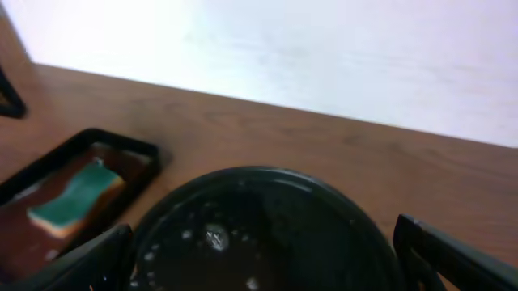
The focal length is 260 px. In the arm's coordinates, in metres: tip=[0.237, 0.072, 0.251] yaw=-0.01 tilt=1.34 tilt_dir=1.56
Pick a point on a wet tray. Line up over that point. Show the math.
Wet tray: at (324, 211)
Spot straight below the gripper: below the image
Gap right in the image ≈ 0.107 m
Gap up in the image ≈ 0.207 m
Image right, in the arm's axes = (cos(yaw), sin(yaw)) = (cos(-0.01), sin(-0.01)) = (1.000, -0.010)
Image up, in the arm's axes = (-sin(yaw), cos(yaw)) = (0.010, 1.000)
Move = gap right · image right + gap up · image up = 0.107 · (1.000, -0.010) + 0.207 · (0.010, 1.000) = (0.109, 0.206) m
Target = tip + move = (0.237, 0.072) + (0.109, 0.206) = (0.346, 0.278) m
Length of the move = √(0.109² + 0.206²) = 0.233 m
Lined up to begin with (within 0.02 m)? 0.233 ≥ 0.02, so no
